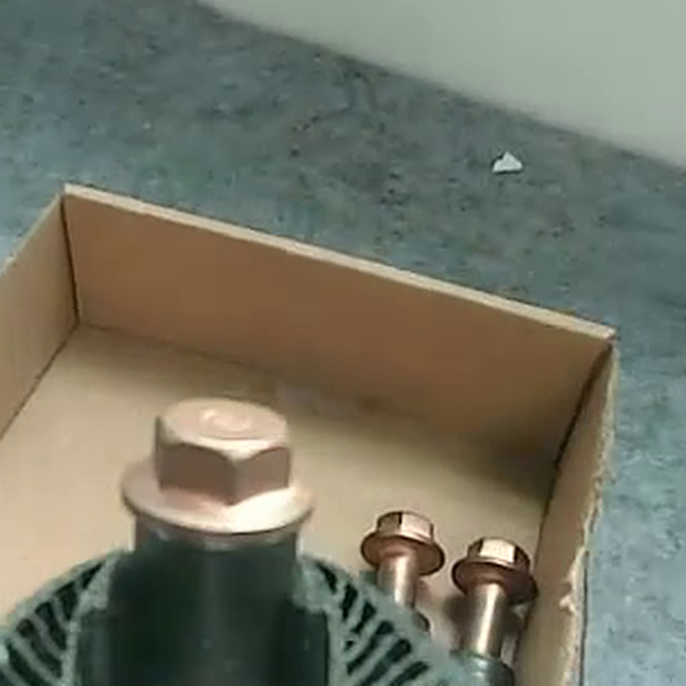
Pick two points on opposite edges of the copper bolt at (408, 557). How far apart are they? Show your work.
Actual span ≈ 1.9 cm
Endpoints: (370, 532), (432, 574)
Span in pixels = √((432 - 370)² + (574 - 532)²) = 75 px
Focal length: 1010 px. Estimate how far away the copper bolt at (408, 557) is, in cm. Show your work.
Depth = focal length · actual span / span in pixels = 1010 · 1.9 / 75 = 25.6 cm
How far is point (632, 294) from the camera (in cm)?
32.8
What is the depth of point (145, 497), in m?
0.111
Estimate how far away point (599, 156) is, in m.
0.372
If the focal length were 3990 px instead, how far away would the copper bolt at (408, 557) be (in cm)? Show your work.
Depth = focal length · actual span / span in pixels = 3990 · 1.9 / 75 = 101.1 cm
